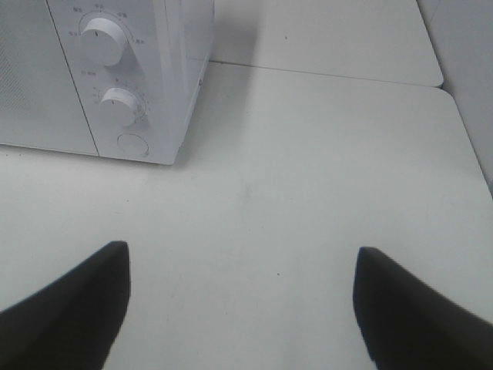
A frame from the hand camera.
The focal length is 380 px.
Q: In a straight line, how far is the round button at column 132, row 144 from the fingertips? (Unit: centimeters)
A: 34.9
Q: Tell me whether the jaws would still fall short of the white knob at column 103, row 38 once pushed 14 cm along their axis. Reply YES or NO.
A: YES.
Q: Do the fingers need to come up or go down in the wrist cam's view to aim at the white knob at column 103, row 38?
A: up
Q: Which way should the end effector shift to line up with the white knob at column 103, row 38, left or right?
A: left
